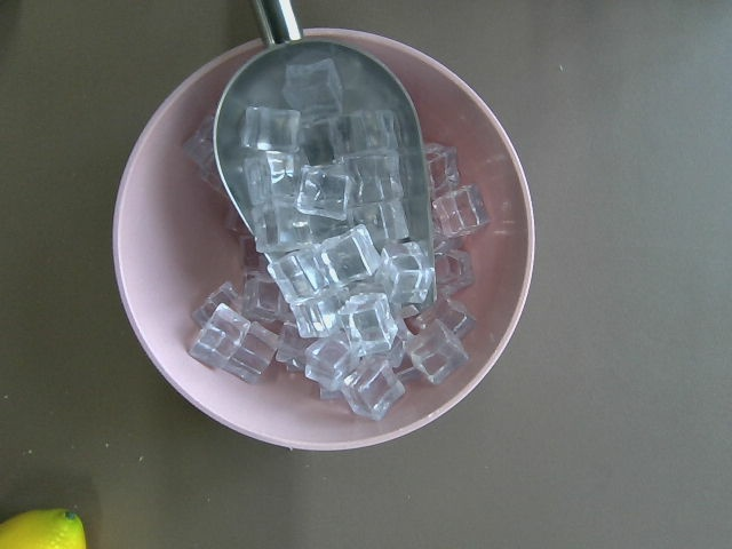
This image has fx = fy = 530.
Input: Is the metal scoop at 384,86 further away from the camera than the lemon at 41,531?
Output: no
